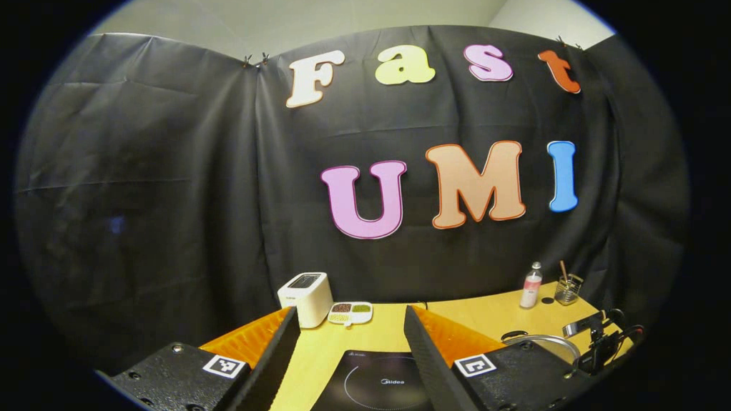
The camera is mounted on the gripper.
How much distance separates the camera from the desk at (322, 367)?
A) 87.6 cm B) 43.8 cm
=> B)
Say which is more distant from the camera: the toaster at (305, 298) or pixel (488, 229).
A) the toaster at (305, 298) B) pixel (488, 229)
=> B)
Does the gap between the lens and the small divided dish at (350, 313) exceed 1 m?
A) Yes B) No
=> B)
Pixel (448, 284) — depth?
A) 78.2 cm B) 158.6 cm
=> A)
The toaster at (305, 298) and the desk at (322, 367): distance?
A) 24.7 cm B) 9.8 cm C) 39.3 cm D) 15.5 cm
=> A)
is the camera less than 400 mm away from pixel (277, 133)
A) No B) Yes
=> A)
